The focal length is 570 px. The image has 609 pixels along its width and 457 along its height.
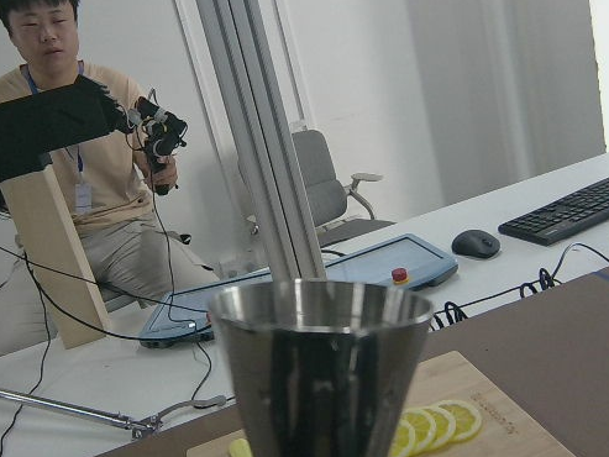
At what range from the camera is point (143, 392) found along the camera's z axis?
100.7 centimetres

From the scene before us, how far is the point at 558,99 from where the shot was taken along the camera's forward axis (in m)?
2.417

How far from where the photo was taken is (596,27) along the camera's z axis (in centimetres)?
216.3

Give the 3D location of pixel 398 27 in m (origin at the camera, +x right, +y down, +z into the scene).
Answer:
(0.436, -0.936, 2.671)

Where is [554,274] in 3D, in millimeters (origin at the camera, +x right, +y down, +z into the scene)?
(430, 79, 1023)

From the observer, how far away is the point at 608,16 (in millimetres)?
2164

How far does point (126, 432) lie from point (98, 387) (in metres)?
0.191

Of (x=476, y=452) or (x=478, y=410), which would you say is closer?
(x=476, y=452)

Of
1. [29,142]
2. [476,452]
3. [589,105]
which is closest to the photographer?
[476,452]

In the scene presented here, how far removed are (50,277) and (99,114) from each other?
1.195 ft

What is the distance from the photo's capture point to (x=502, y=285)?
1.054 m

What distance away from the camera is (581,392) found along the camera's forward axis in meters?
0.600

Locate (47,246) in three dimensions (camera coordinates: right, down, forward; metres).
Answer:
(-0.545, 0.038, 1.194)

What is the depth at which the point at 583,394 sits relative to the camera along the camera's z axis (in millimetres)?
595

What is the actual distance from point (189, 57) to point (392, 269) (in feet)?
5.388

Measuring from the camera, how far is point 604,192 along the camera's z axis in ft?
4.267

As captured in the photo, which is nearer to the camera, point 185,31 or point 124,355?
point 124,355

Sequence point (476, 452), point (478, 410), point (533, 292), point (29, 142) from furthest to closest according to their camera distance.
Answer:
point (29, 142)
point (533, 292)
point (478, 410)
point (476, 452)

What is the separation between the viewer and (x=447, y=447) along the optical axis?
0.547 meters

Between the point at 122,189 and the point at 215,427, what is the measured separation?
115.5cm

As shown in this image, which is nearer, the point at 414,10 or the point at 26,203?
the point at 26,203

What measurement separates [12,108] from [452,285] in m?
0.923

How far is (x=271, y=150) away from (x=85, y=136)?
0.680 m
